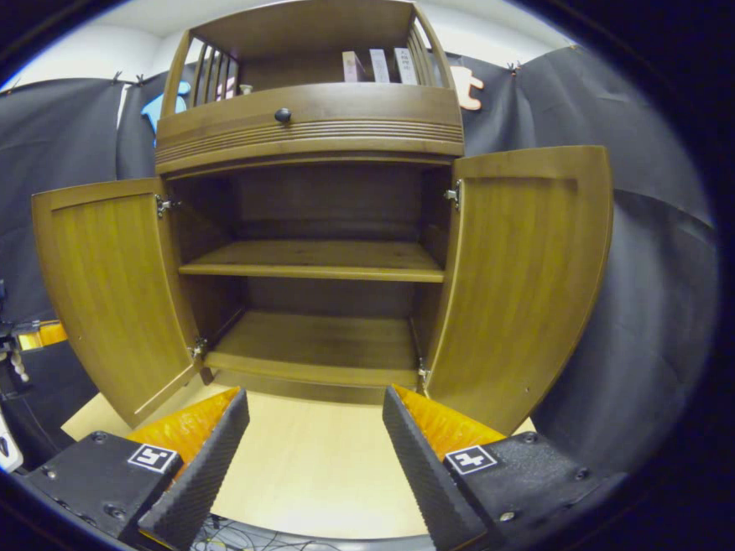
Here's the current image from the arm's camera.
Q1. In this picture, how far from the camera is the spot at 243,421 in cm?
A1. Maybe 11.8 cm.

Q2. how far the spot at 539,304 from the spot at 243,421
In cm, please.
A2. ~26.4 cm

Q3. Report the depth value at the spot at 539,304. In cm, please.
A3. It's 21.9 cm away.

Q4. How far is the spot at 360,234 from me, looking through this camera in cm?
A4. Close to 69.8 cm.

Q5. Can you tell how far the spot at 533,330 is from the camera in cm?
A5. Maybe 22.6 cm.

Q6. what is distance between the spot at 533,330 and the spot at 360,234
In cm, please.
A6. My estimate is 53.8 cm.

